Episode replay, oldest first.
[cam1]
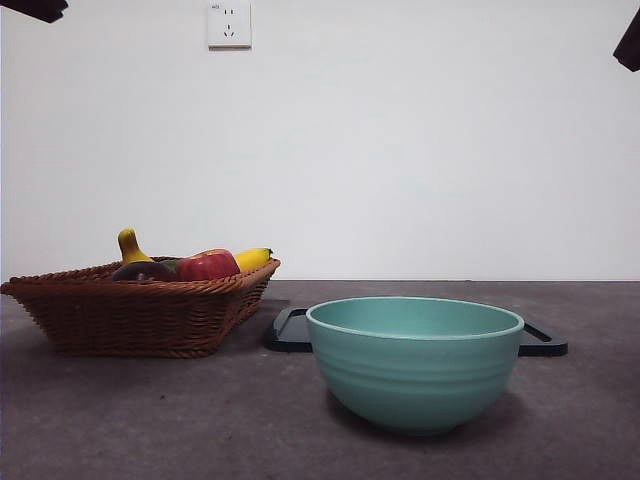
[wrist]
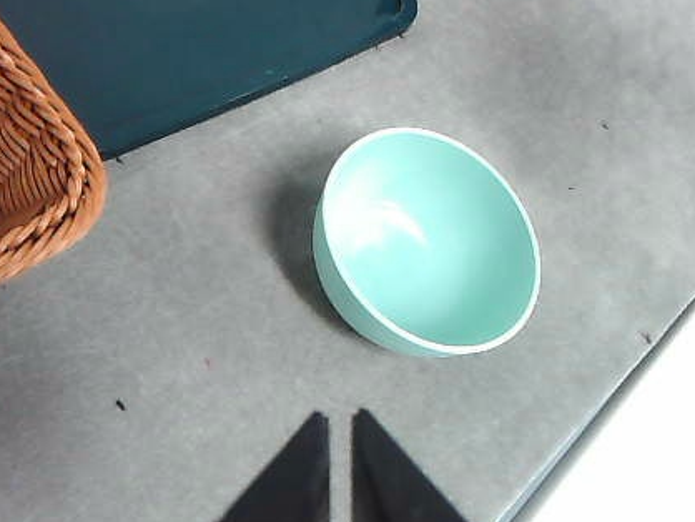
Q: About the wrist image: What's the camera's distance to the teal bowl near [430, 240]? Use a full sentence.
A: The distance from the camera to the teal bowl near [430, 240] comes out to 42.8 cm.
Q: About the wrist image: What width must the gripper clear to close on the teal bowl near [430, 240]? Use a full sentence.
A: The true width of the teal bowl near [430, 240] is 11.7 cm.
